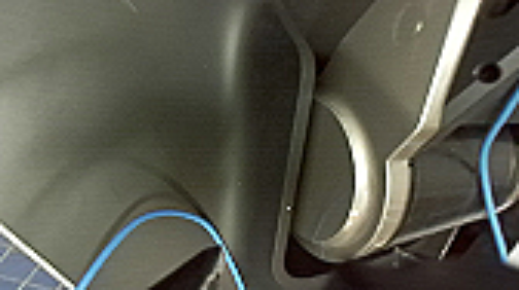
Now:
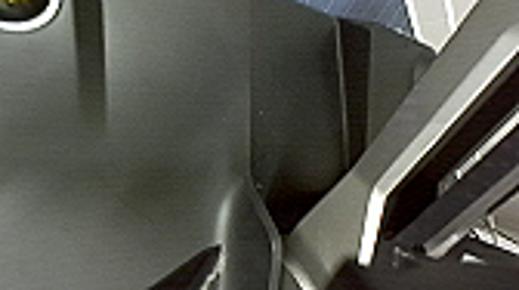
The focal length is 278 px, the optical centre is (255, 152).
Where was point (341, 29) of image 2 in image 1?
out of view
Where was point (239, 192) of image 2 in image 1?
[261, 6]
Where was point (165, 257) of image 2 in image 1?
[156, 74]
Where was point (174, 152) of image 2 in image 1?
out of view
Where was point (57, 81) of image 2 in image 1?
out of view
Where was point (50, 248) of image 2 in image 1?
out of view
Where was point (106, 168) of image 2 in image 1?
out of view
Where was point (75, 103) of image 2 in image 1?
out of view
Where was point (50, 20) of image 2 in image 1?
out of view
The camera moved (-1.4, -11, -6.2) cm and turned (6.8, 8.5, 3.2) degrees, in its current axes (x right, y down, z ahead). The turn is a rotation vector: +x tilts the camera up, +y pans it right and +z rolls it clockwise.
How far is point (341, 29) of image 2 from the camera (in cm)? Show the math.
In image 1: out of view, so can't triangulate
Estimated depth ≈ 39.2 cm
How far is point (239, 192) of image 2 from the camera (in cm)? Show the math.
In image 1: (261, 6)
Lens distortion: small
Without the rotation = (261, 6) rotated by (-6.8, -8.5, -3.2) degrees = (213, 46)
Disparity in y = 46 − 192 = -146 px
Pixels from centre = 46 − 152 = -106 px
Depth = (focal length × move down − pixels from centre × move ahead) ÷ disparity = (278 × (-11) − (-106) × (-6.2)) ÷ (-146) = (-3058 − 657.2) ÷ (-146) = -3715.2 ÷ (-146) = 25.4 cm
